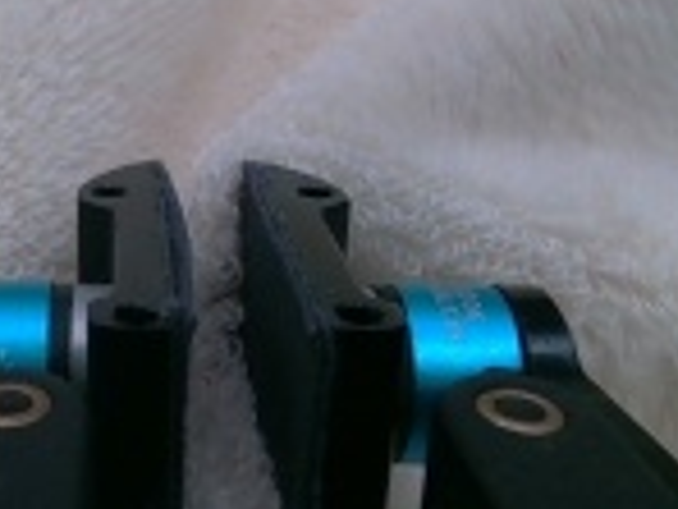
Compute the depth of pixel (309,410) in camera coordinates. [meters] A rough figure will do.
0.08 m.
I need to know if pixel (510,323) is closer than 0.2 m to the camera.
Yes.
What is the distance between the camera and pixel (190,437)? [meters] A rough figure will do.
0.11 m.
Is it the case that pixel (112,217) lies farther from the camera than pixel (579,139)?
No.
